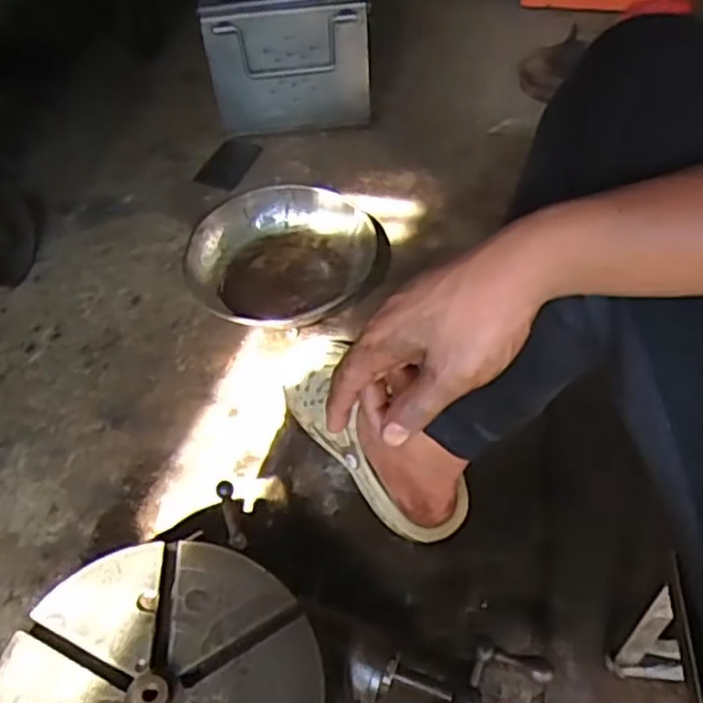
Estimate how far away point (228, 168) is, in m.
1.218
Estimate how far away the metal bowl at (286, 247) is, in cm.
98.5
